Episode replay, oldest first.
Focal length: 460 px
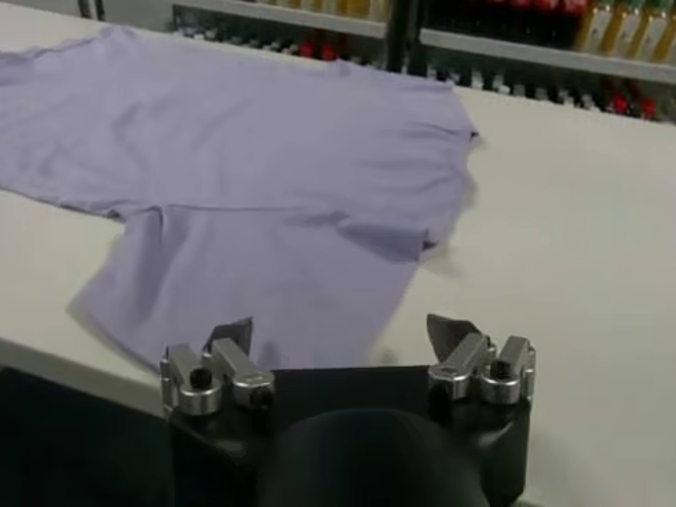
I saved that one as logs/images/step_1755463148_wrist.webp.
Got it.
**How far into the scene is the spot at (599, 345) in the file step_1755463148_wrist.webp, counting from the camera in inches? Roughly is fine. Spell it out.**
Eleven inches.

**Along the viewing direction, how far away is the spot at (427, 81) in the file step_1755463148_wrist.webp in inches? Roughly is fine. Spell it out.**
Twenty-five inches.

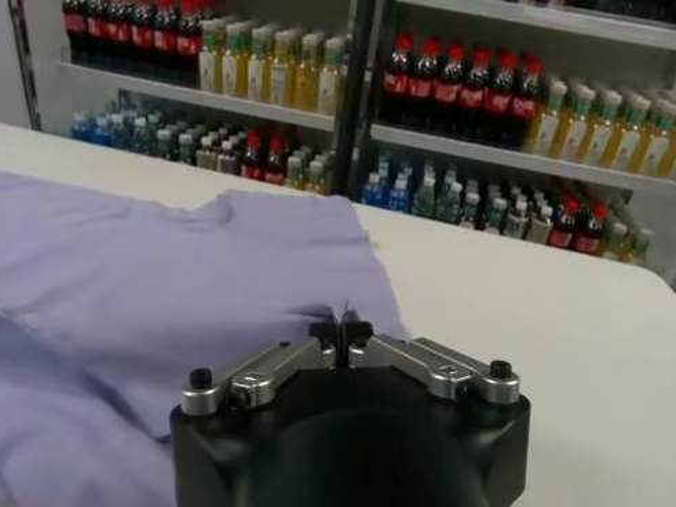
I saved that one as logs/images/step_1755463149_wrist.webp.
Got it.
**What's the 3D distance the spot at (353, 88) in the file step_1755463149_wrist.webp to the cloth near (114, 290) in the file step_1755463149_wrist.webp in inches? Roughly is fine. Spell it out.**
Thirty-eight inches.

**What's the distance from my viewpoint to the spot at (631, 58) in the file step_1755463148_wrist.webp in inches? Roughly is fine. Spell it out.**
Forty-nine inches.

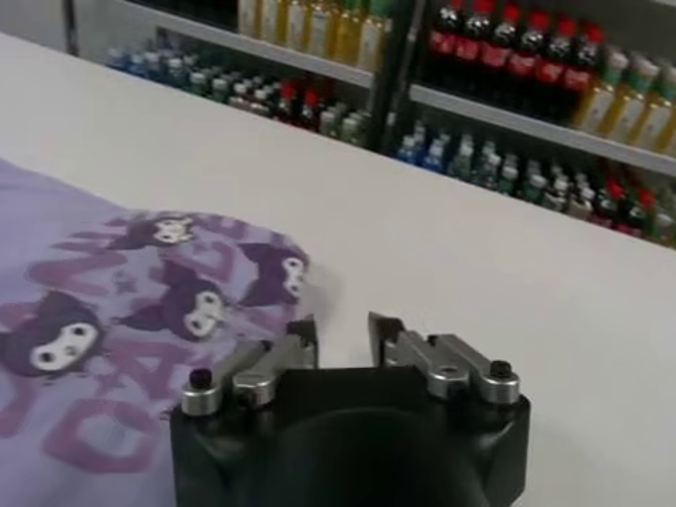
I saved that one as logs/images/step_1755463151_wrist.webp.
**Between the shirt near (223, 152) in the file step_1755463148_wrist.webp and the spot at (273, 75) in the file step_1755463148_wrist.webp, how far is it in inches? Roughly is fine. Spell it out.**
Ten inches.

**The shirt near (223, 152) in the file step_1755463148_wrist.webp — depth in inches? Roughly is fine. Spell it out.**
Seventeen inches.

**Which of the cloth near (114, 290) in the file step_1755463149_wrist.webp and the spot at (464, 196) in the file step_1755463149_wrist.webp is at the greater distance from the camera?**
The spot at (464, 196) in the file step_1755463149_wrist.webp.

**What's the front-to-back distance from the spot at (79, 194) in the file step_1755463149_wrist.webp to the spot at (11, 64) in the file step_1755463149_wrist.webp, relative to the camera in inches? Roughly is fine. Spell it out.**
Sixty-four inches.

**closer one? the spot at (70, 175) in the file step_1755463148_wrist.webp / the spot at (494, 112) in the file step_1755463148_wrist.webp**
The spot at (70, 175) in the file step_1755463148_wrist.webp.

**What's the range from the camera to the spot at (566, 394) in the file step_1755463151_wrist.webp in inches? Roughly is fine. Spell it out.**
Eleven inches.

